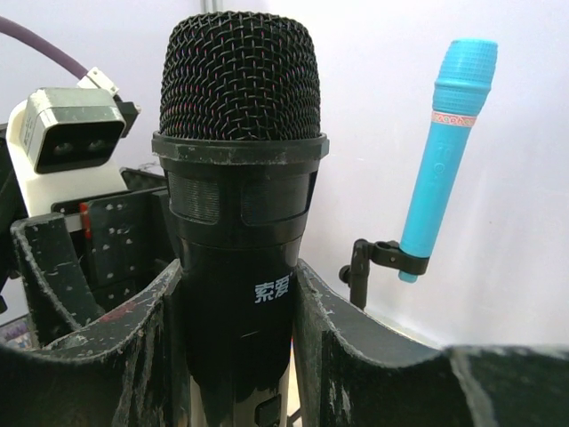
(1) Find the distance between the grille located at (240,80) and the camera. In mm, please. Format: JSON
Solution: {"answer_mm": 84}
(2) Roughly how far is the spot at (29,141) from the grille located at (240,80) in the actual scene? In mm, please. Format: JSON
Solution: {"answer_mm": 156}
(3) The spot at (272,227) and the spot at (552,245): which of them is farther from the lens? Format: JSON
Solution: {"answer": "spot at (552,245)"}
